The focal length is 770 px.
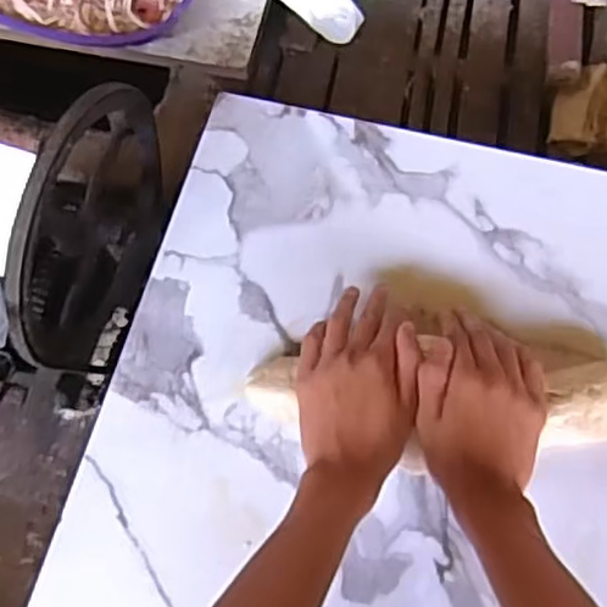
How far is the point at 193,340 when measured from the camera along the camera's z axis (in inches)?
26.37

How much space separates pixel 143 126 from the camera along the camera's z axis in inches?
29.24

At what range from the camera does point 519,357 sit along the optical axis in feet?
1.957

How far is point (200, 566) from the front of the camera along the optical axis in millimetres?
615

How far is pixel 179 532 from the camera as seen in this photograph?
24.52 inches

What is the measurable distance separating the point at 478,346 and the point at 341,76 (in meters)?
0.727

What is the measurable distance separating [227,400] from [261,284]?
10.4 cm

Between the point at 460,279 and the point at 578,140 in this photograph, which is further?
the point at 578,140

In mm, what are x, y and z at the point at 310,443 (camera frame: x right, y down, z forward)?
(6, 101, 588)

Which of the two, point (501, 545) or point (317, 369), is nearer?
point (501, 545)

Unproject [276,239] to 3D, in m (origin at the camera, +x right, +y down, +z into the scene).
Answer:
(-0.024, -0.059, 0.695)

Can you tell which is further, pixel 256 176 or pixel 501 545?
pixel 256 176

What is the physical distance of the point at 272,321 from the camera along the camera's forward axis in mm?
672

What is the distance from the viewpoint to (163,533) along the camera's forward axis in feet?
2.043

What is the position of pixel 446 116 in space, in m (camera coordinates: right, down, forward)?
(0.226, -0.295, 1.172)

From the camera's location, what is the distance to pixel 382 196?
27.82 inches

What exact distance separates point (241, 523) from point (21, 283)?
251 millimetres

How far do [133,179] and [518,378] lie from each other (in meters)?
0.432

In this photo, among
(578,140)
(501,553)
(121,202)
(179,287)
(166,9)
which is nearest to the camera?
(501,553)

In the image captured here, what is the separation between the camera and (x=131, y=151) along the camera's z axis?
77.7 centimetres

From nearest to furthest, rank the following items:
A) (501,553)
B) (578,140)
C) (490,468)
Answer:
(501,553) < (490,468) < (578,140)

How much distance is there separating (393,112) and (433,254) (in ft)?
1.816

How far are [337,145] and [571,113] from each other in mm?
575
